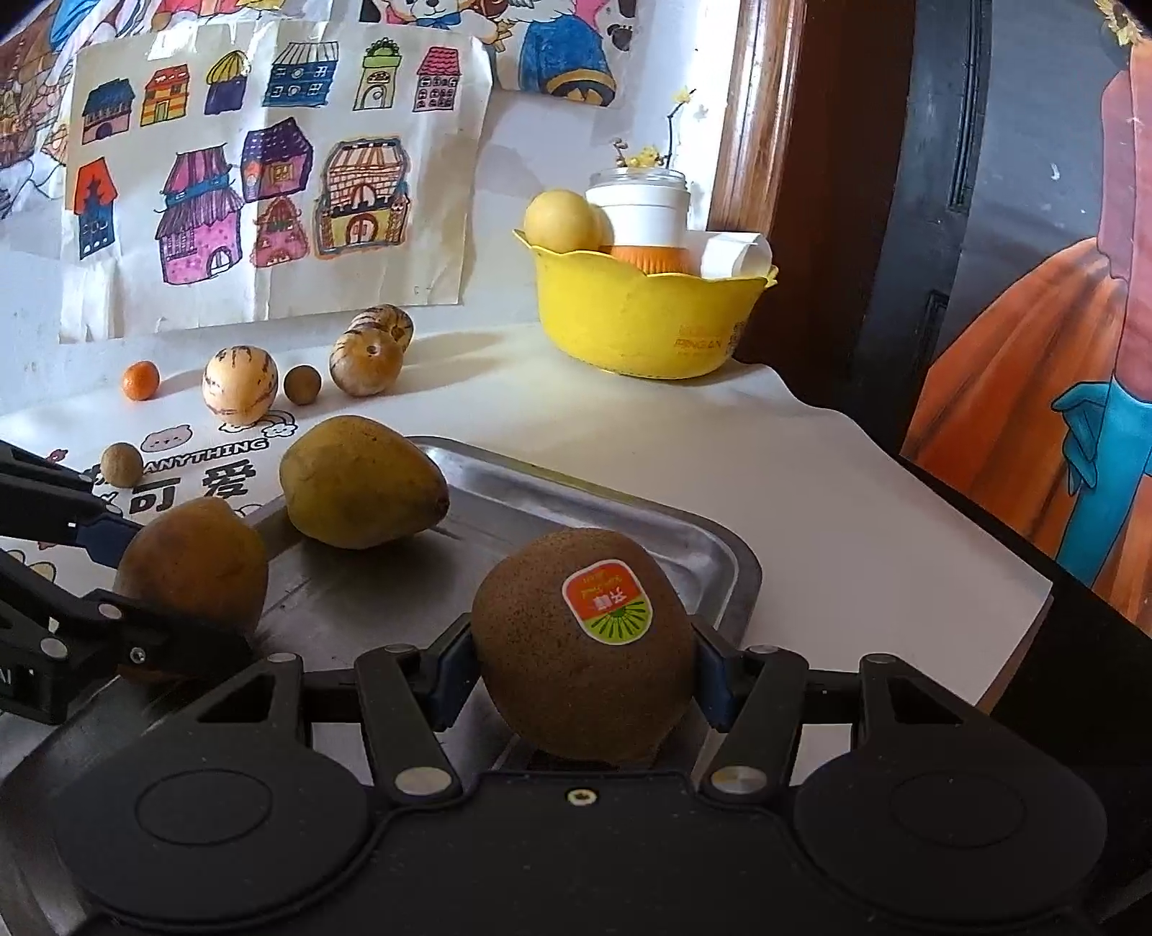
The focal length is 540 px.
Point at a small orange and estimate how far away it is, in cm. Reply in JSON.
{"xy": [138, 379], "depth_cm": 29.5}
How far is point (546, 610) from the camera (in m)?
0.109
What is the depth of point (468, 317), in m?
0.478
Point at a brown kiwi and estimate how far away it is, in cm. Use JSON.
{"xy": [582, 648], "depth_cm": 10.4}
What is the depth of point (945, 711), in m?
0.065
